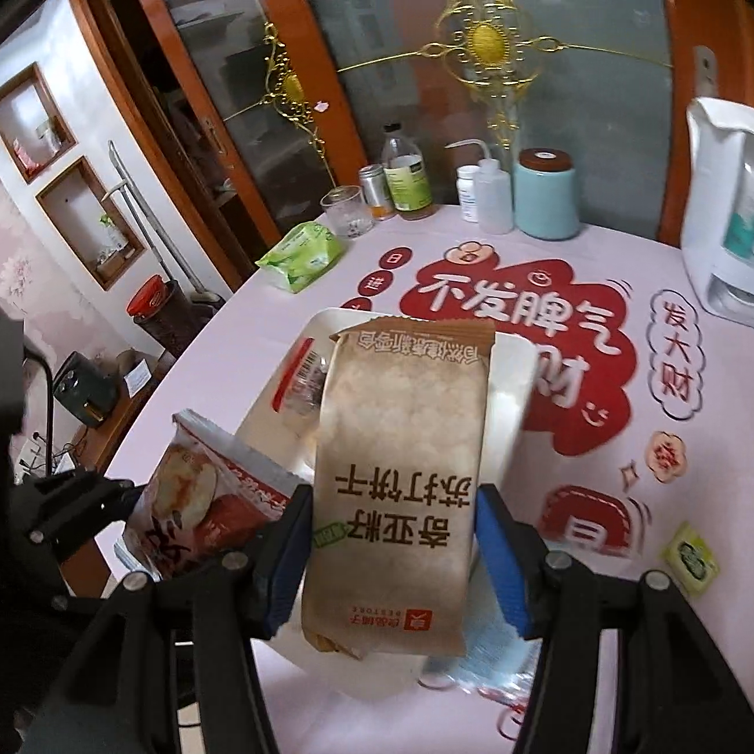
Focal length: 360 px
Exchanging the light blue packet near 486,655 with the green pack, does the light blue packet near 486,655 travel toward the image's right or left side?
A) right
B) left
B
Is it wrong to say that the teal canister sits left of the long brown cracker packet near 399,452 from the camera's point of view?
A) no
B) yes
B
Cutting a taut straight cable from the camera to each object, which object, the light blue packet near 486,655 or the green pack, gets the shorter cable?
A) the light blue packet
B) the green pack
A
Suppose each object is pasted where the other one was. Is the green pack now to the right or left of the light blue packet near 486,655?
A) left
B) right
B
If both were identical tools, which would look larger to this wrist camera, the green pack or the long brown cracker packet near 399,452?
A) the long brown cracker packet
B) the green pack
A
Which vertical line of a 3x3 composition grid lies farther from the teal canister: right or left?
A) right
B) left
B
